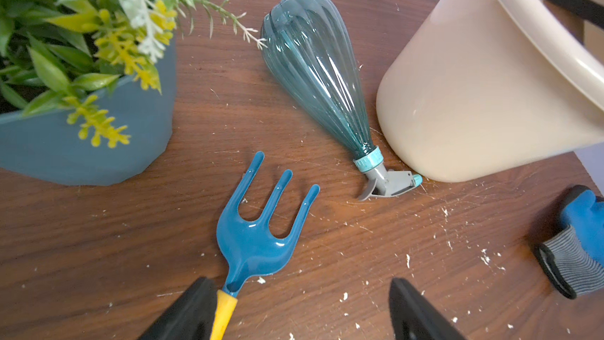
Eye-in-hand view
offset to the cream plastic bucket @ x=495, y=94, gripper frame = 15.0 cm right, 3.9 cm up and 11.5 cm forward
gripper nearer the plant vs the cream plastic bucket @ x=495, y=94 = the plant
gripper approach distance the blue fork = 8.1 cm
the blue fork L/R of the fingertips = left
